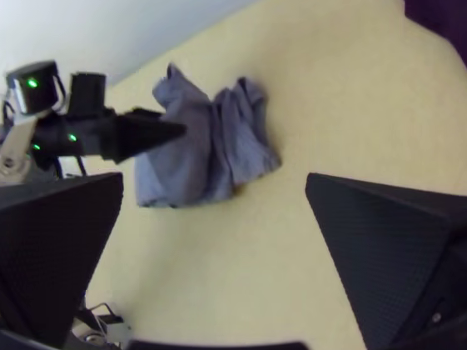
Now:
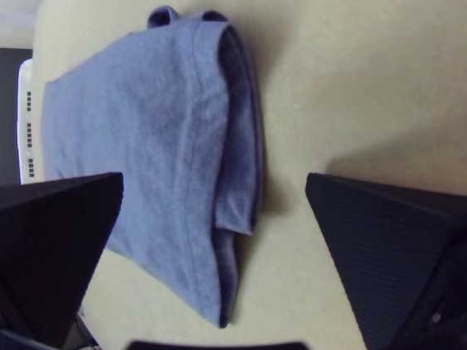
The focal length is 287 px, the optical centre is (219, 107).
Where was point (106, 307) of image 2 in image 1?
[171, 300]
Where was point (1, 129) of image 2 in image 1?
hidden
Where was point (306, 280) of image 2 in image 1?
[313, 162]
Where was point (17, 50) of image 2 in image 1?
hidden
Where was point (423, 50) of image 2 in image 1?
[331, 73]
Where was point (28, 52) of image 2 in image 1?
hidden
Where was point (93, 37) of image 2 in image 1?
hidden
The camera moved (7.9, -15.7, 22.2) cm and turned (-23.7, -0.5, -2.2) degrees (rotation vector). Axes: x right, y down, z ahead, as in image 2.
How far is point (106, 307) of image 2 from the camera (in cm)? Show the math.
Same point in image 1: (171, 300)
Lens distortion: too large to triangulate
Depth by eye ≈ 33.6 cm
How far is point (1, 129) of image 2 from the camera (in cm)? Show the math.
Same point in image 1: hidden, so can't triangulate
Depth by eye ≈ 129.2 cm
